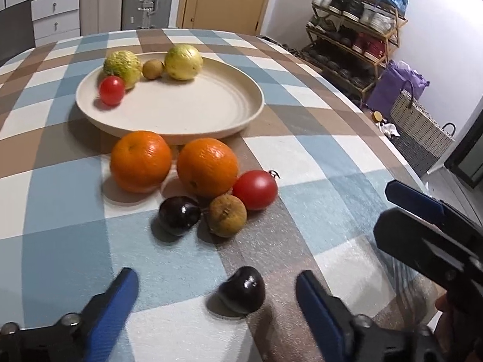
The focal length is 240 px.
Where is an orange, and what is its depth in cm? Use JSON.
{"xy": [141, 157], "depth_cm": 14.8}
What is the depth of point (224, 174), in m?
0.158
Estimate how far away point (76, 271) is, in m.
0.130
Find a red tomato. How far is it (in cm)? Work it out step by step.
Position in the image: (255, 189)
Opposite edges: (243, 174), (271, 203)
Size in pixels = sqrt((271 - 243)^2 + (203 - 174)^2) = 40 px
True size ≈ 2.9 cm
Distance from the camera = focal length * true size / size in pixels = 240 * 2.9 / 40 = 17.4 cm
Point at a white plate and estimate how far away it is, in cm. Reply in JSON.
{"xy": [218, 103], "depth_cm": 26.4}
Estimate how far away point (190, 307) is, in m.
0.133
